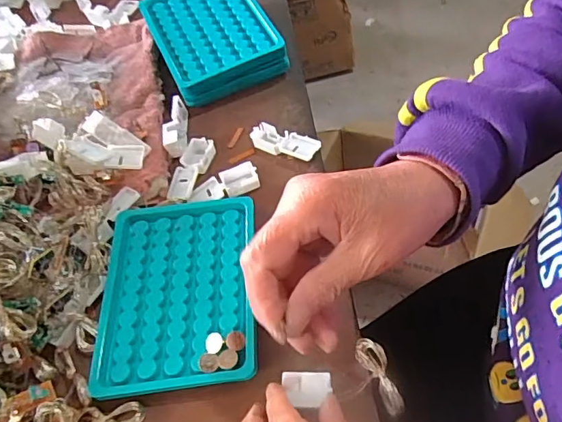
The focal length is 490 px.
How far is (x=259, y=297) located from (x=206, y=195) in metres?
0.161

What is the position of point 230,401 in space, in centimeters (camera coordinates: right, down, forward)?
(-2.8, 10.8, 27.3)

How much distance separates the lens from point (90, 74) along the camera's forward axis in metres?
0.472

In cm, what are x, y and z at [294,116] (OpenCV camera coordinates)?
(1.3, -7.7, 41.5)

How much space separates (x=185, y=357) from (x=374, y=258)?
131mm

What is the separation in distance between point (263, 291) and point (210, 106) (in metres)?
0.252

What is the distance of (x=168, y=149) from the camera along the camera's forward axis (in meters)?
0.398

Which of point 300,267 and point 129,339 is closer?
point 300,267

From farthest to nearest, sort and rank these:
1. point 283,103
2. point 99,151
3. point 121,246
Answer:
point 283,103
point 99,151
point 121,246

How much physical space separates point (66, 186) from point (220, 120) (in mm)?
133

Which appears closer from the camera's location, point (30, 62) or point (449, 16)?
point (30, 62)

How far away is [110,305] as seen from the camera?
1.046 ft

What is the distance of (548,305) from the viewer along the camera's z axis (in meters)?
0.235

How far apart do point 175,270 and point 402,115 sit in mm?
177

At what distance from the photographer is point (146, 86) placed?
0.445 meters

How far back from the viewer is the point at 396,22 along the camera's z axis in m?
1.719

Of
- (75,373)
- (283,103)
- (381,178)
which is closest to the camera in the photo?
(381,178)

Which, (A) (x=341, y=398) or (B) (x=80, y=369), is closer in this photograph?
(A) (x=341, y=398)

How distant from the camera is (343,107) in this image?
5.047 ft

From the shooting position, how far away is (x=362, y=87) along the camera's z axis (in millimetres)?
1549

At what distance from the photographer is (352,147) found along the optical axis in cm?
117.5

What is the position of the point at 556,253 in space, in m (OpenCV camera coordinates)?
(0.143, 0.022, 0.238)

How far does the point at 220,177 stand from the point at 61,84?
0.190 metres
